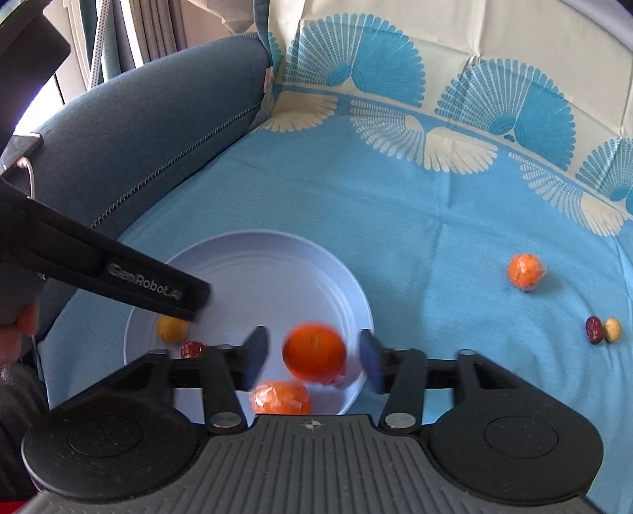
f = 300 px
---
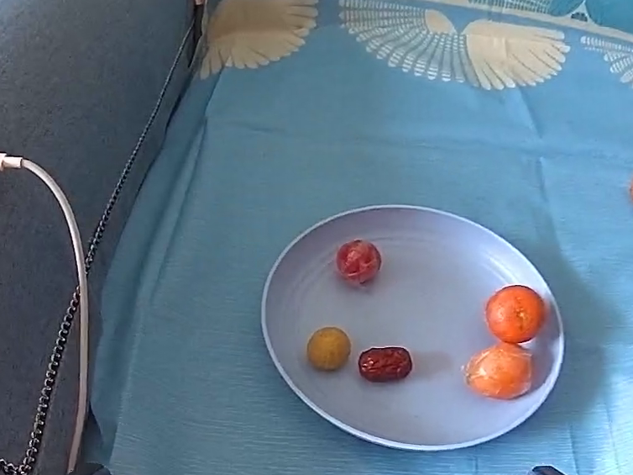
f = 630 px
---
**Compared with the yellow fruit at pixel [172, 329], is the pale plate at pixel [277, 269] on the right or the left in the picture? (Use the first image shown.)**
right

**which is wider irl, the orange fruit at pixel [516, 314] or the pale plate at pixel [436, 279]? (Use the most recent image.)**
pale plate

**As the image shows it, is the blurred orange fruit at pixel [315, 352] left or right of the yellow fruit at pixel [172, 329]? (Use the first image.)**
right

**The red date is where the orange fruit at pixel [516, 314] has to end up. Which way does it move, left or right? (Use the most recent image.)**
left

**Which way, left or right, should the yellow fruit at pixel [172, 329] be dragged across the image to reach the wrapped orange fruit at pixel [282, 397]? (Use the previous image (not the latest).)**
right

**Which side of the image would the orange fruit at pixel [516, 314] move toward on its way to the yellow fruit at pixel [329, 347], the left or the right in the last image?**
left

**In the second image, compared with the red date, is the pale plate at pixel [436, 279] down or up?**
up

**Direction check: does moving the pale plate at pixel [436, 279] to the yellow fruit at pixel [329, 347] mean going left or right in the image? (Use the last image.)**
left

